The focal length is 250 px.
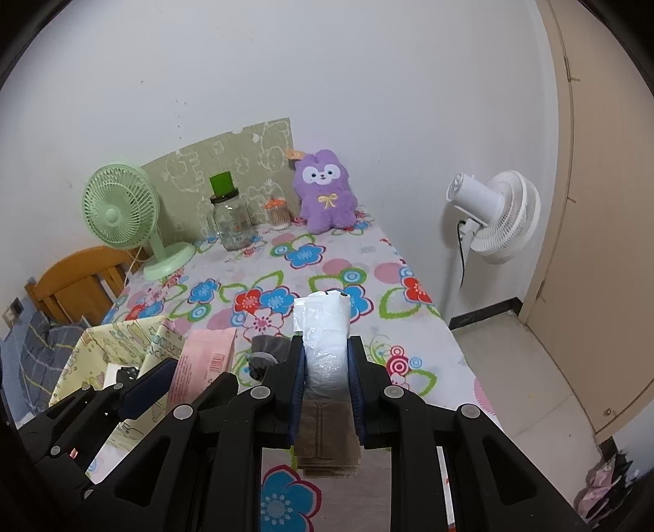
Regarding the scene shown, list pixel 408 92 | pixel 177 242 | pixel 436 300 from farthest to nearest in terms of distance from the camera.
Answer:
pixel 436 300 > pixel 177 242 > pixel 408 92

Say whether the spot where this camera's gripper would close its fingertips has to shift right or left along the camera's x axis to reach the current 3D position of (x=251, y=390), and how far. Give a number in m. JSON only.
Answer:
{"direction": "left", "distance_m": 0.026}

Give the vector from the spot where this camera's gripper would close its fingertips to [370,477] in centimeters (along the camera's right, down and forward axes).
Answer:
(4.2, 14.6, 4.9)

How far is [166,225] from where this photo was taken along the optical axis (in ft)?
2.168

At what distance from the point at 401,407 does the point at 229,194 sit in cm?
56.0

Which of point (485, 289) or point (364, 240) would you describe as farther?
point (485, 289)

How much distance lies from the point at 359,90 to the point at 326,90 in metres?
0.089

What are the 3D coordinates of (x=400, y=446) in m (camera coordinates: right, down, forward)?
(0.021, 0.045, 0.056)

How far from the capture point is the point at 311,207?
567 mm

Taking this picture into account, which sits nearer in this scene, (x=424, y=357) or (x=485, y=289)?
(x=424, y=357)

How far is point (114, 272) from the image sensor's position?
26.45 inches

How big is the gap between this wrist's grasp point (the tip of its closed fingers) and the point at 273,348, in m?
0.174

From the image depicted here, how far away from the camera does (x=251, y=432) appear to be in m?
0.060

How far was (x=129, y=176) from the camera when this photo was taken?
0.377 metres

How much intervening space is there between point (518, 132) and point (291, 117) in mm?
797

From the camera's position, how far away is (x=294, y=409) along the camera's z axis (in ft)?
0.244

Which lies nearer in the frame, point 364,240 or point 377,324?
point 377,324

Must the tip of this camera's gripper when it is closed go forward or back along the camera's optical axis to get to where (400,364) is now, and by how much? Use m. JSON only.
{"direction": "forward", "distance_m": 0.149}

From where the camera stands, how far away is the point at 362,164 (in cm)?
65.0

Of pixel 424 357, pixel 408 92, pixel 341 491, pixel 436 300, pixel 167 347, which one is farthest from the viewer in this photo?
pixel 436 300

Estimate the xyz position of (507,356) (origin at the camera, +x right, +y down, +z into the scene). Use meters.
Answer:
(0.889, 0.369, 0.949)

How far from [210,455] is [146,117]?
796mm

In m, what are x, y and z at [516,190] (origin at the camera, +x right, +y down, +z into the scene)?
(0.509, -0.238, 0.494)

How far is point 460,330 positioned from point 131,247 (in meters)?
1.384

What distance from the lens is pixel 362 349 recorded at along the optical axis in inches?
4.23

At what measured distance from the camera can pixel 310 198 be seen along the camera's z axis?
0.568m

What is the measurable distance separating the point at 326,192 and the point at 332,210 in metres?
0.046
